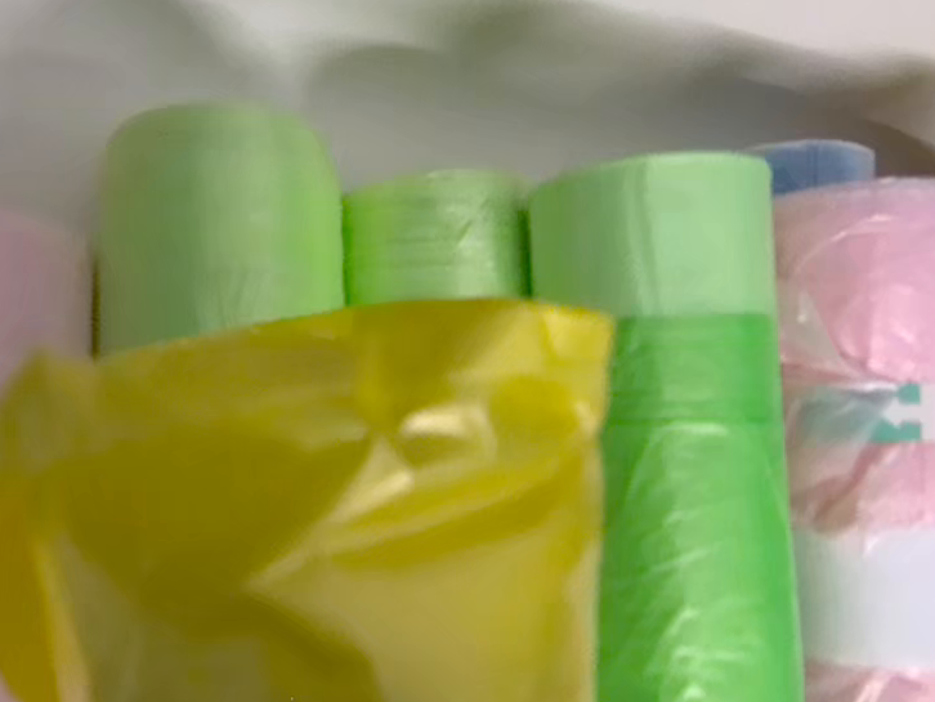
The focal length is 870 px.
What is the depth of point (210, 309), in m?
0.147
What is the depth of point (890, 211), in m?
0.161
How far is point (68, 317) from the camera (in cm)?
14.7
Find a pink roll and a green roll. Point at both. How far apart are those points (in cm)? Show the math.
Pink roll: pixel (907, 539), depth: about 15.7 cm
Green roll: pixel (219, 201), depth: about 14.9 cm
Difference across the image: about 13.5 cm
Depth difference = 15.7 - 14.9 = 0.8 cm
Total distance = sqrt(difference across the image^2 + depth difference^2) = sqrt(13.5^2 + 0.8^2) = 13.5 cm
